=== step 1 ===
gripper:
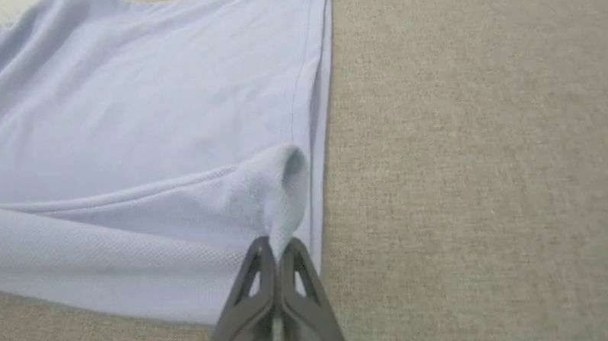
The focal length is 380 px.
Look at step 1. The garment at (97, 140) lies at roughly 235 millimetres from the camera.
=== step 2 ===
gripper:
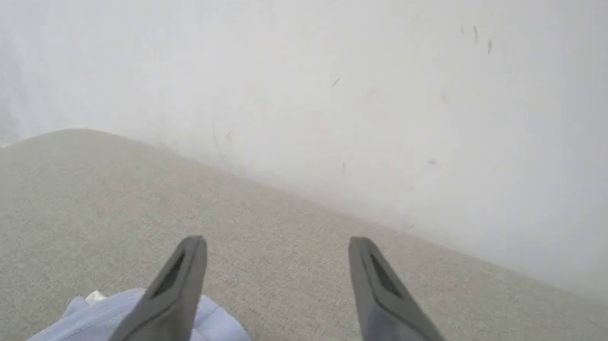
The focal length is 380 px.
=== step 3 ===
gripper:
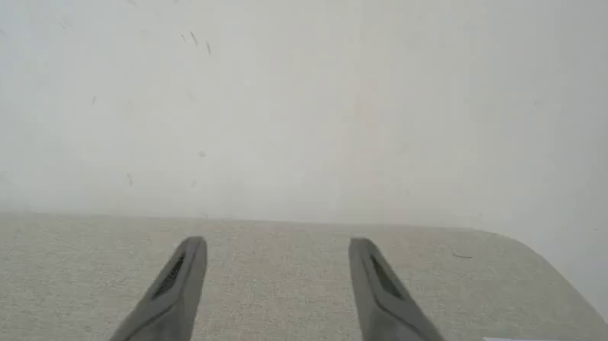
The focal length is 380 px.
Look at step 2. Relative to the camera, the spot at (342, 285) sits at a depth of 333 millimetres.
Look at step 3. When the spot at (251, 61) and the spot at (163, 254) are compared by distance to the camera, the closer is the spot at (163, 254).
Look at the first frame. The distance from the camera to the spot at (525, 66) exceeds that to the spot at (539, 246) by 73 millimetres.
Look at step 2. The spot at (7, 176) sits 433 millimetres from the camera.
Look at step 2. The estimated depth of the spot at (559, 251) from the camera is 500 millimetres.
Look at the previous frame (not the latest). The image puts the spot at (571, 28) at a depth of 400 millimetres.
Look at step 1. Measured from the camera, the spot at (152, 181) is 207 millimetres away.
